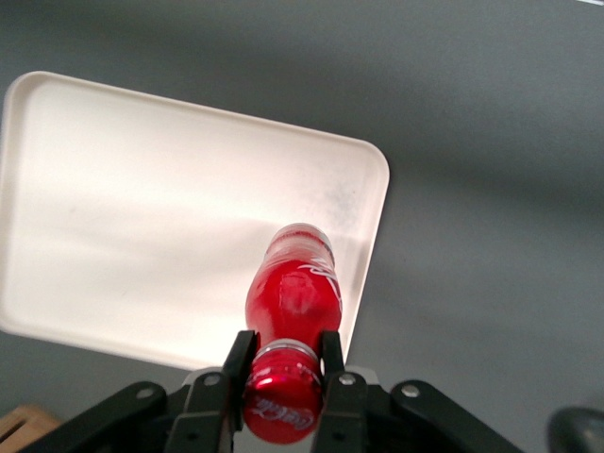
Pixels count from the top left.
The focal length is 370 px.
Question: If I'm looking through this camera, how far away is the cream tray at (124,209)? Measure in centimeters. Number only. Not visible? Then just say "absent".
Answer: 37.2

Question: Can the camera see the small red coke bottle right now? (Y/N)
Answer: Y

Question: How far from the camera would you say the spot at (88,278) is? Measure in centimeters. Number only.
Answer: 37.9

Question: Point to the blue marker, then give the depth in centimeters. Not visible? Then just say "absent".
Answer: absent

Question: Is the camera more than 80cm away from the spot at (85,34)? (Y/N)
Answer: N

